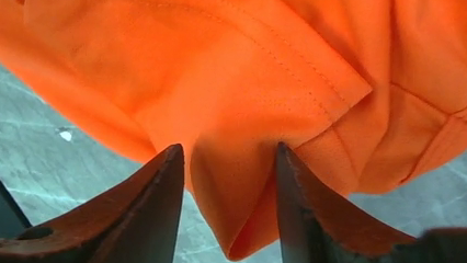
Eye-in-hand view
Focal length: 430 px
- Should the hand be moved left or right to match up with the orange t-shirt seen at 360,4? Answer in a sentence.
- To reach the orange t-shirt seen at 360,4, the hand has to go right.
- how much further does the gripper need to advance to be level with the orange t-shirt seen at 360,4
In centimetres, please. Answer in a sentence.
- The remaining forward travel before the fingers are even with the orange t-shirt seen at 360,4 is 3.7 centimetres.
